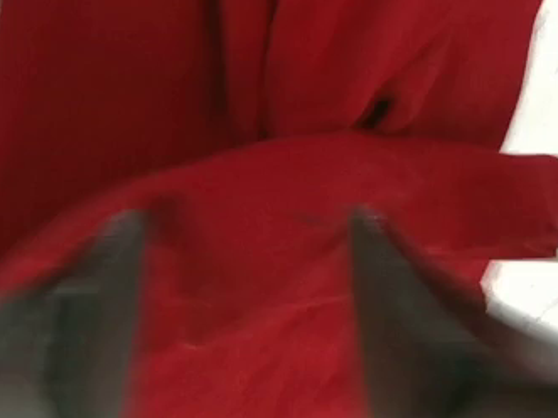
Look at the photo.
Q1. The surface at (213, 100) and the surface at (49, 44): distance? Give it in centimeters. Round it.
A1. approx. 6 cm

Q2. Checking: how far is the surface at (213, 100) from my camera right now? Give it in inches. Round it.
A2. approx. 10 in

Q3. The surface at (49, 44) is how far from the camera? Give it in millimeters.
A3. approx. 207 mm

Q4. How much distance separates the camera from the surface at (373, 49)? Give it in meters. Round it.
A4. approx. 0.26 m

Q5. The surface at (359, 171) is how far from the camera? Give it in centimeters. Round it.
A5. approx. 27 cm

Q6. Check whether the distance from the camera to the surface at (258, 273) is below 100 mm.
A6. no

